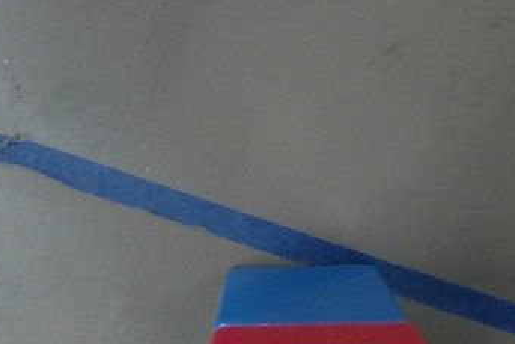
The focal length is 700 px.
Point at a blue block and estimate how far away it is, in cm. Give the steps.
Pixel: (324, 293)
Edges: (221, 297), (391, 293)
Span in the image = sqrt((391 - 221)^2 + (297 - 293)^2) = 170 px
True span ≈ 4.7 cm
Distance from the camera = focal length * true span / span in the image = 700 * 4.7 / 170 = 19.4 cm
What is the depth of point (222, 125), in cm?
21.3
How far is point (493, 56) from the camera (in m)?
0.209
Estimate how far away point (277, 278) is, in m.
0.207
